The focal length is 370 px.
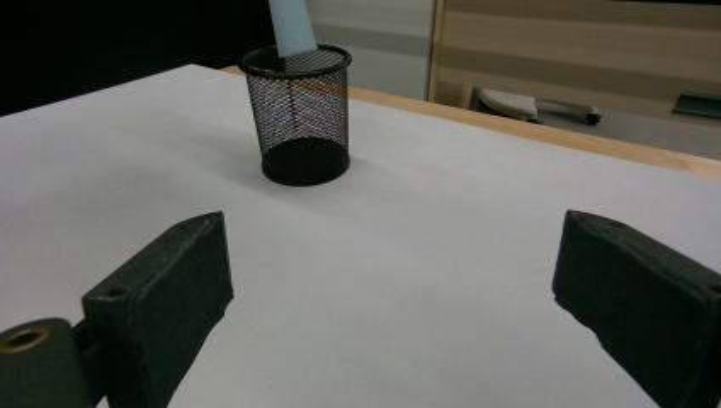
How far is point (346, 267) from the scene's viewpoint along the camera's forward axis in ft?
0.79

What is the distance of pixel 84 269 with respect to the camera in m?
0.24

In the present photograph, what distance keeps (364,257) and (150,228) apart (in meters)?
0.16

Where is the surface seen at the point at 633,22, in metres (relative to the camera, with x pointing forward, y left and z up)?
(1.081, -0.806, 0.532)

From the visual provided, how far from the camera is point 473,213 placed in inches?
11.25

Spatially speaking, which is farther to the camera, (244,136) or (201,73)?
(201,73)

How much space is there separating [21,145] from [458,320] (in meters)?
0.47

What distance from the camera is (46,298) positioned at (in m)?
0.22

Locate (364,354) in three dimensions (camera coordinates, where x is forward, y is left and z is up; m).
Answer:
(0.189, -0.003, -0.077)

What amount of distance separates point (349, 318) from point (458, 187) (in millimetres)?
161

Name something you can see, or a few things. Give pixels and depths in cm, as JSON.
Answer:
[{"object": "cup", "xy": [300, 116], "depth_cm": 28.6}]

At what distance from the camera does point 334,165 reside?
12.73 inches

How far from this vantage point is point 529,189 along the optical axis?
1.020ft

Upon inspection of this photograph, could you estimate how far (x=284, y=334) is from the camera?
199 mm

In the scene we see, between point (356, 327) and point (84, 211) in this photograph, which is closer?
point (356, 327)

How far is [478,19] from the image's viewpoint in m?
1.30

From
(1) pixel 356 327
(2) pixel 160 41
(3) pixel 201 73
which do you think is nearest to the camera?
(1) pixel 356 327

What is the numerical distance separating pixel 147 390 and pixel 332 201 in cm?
24.2
